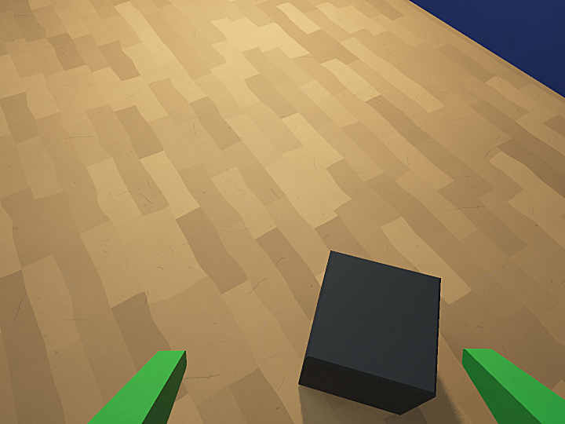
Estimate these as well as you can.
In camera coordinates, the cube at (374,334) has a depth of 15.5 cm.
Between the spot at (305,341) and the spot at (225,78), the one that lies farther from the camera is the spot at (225,78).
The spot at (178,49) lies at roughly 35.2 cm from the camera.
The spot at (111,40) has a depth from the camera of 35.8 cm.
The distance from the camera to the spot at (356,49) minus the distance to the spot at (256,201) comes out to 10.4 cm.
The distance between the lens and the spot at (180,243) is 23.5 cm.
